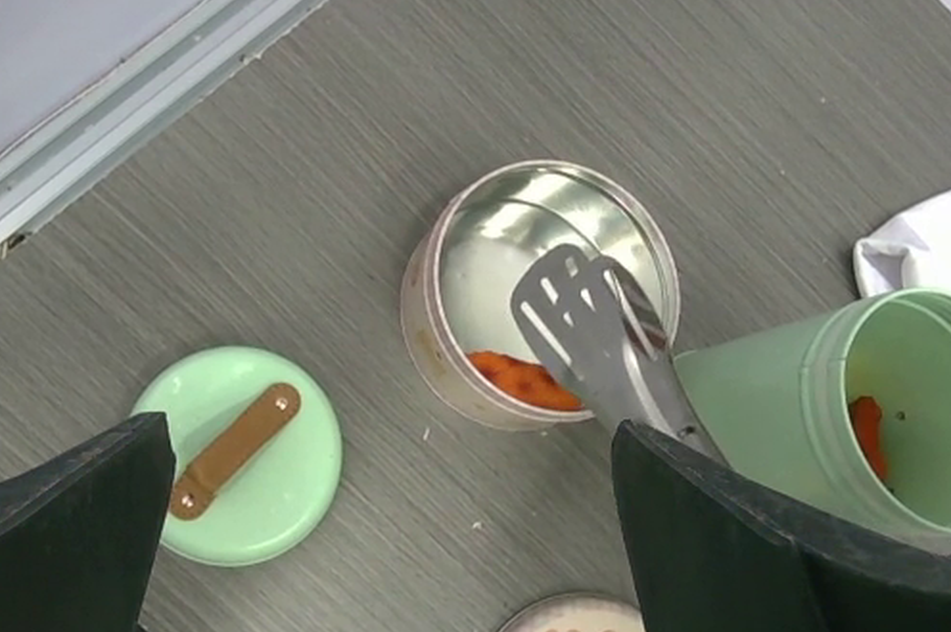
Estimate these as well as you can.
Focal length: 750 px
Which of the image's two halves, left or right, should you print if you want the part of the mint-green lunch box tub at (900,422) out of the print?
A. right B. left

B. left

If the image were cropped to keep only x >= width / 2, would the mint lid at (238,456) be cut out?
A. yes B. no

A. yes

